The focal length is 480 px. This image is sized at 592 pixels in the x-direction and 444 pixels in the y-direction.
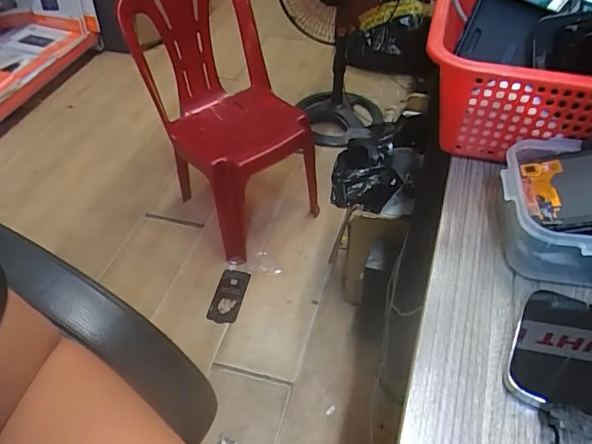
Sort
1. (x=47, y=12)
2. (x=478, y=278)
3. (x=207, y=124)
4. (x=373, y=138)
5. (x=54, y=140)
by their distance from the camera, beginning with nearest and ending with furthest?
1. (x=478, y=278)
2. (x=373, y=138)
3. (x=207, y=124)
4. (x=54, y=140)
5. (x=47, y=12)

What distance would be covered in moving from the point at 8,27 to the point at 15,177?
33.34 inches

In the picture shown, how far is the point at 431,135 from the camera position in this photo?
1.108m

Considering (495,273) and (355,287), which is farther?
(355,287)

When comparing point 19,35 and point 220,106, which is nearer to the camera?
point 220,106

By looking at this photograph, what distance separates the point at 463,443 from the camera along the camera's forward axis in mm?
247

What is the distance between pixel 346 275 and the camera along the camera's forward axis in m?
1.120

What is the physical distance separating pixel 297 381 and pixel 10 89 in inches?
57.21

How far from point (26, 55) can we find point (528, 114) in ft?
6.771

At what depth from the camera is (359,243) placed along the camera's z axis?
101.6 centimetres

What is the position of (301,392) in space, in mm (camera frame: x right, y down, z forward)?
(13, 363, 1031)

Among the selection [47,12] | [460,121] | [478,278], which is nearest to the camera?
[478,278]

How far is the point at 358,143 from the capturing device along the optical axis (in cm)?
103.5

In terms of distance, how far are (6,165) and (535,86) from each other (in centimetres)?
177.3

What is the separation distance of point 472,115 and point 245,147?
0.802 meters

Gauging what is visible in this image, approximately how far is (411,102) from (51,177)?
3.935 feet

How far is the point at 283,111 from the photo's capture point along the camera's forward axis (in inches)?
47.31

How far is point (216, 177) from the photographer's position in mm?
1141

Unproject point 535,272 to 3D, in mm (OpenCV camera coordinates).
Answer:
(152, 32, 308)

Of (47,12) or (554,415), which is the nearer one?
(554,415)

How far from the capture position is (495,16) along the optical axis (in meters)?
0.372

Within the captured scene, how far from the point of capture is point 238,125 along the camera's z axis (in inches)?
48.01

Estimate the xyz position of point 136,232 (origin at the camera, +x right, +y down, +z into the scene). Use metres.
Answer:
(-0.464, 0.029, 1.407)
